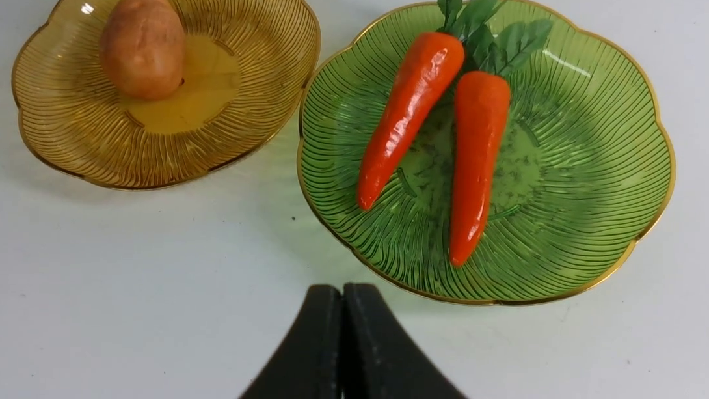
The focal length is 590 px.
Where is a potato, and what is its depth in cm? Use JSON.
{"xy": [143, 35], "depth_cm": 46.8}
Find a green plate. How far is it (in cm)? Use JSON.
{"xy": [585, 173], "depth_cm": 43.4}
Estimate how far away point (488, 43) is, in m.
0.474
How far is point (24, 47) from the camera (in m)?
0.512
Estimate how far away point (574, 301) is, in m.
0.393
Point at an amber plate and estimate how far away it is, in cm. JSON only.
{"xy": [129, 144], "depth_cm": 48.2}
